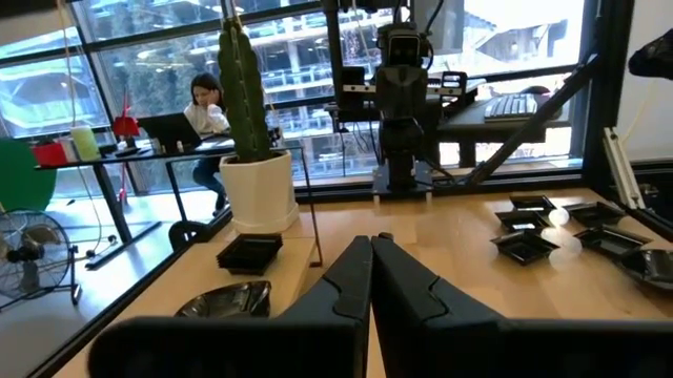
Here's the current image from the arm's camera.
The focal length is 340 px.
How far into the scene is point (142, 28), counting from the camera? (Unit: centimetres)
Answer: 311.9 cm
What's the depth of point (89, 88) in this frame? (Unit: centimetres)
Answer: 327.7 cm
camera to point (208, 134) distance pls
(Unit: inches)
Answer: 84.8 in
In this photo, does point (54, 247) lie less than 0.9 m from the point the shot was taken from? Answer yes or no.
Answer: no
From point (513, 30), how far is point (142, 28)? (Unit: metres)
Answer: 3.298 m
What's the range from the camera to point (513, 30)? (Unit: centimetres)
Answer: 282.0 cm
